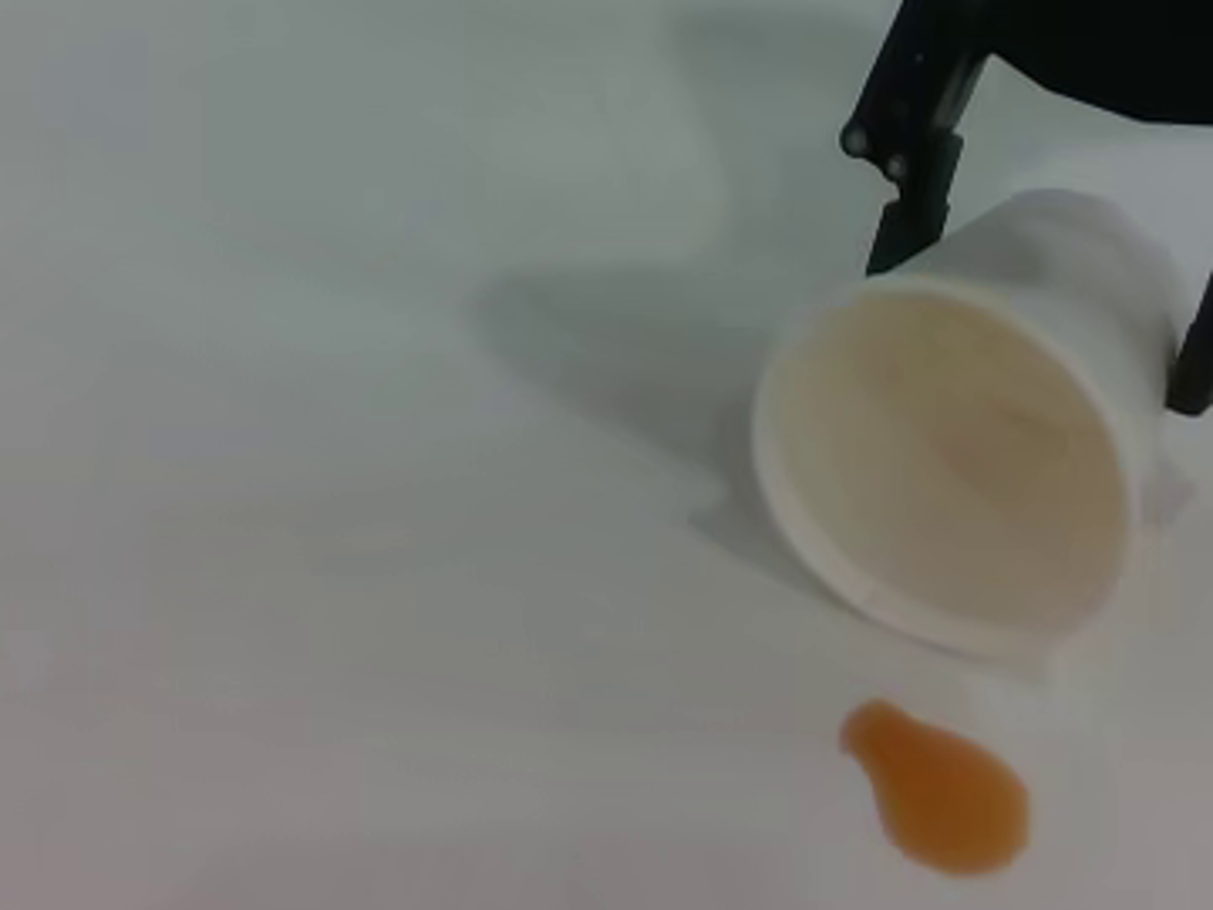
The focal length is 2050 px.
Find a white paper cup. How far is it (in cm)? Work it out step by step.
Pixel: (958, 422)
Edges: (770, 360), (1156, 457)
Apparent span = √((1156 - 770)² + (457 - 360)²) = 398 px
True span ≈ 7.4 cm
Depth = focal length × true span / apparent span = 2050 × 7.4 / 398 = 38.1 cm
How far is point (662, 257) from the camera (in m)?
0.487
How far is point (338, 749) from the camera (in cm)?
35.2
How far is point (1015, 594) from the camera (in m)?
0.387
